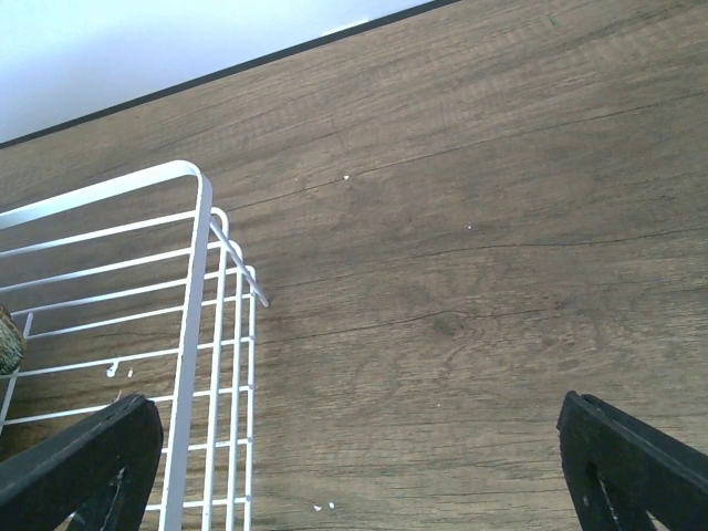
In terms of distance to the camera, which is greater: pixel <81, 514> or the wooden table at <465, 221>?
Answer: The wooden table at <465, 221>
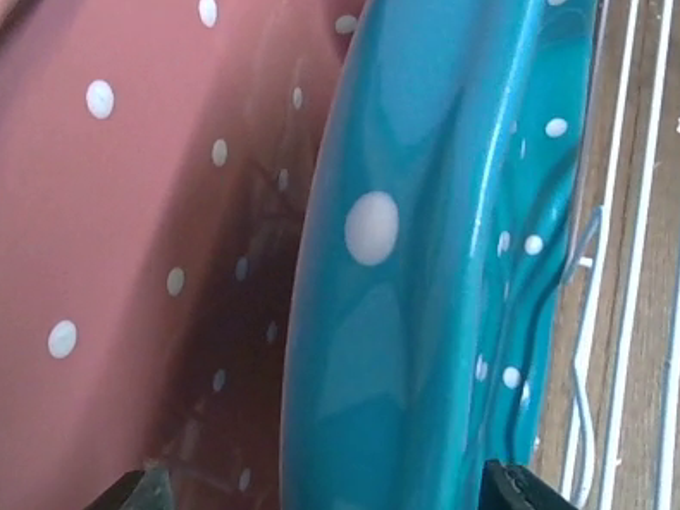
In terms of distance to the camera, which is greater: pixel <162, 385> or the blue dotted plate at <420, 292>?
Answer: Pixel <162, 385>
